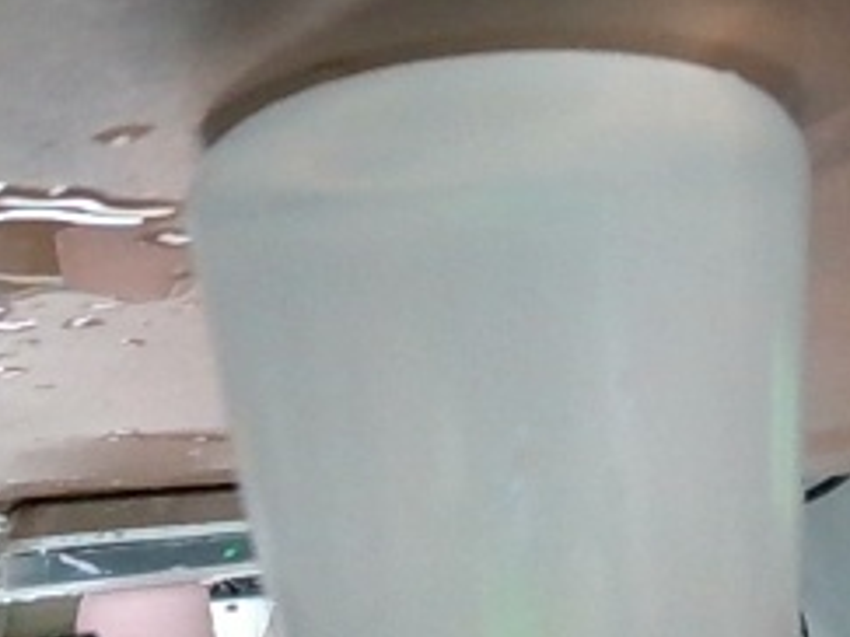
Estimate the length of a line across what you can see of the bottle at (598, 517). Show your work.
True size ≈ 5.9 cm
Edges: (250, 517), (799, 517)
Size in pixels = 799 - 250 = 549 px
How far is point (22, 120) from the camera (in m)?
0.133
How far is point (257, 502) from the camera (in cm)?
14.6
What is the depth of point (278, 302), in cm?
13.5
